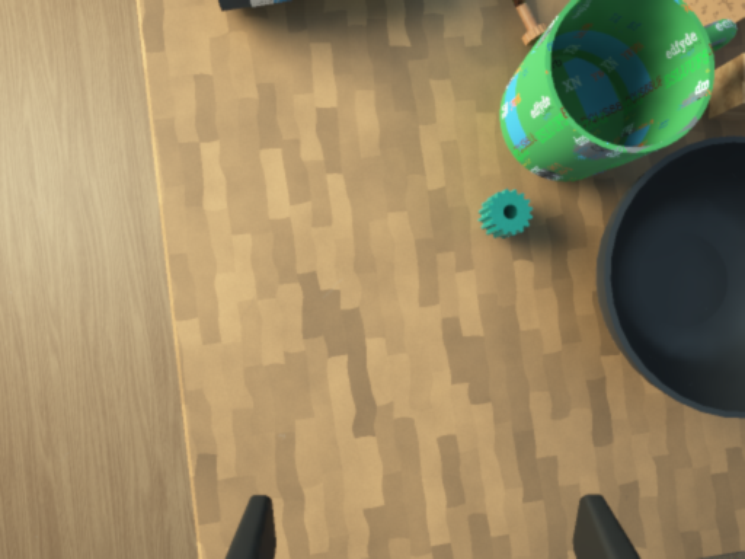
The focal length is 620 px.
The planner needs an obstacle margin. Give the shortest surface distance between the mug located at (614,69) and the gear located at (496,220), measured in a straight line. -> 17 mm.
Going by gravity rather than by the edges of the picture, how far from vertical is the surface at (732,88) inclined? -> 0°.
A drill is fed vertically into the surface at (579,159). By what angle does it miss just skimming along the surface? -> 1°.
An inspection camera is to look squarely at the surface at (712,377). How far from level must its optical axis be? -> 36°.
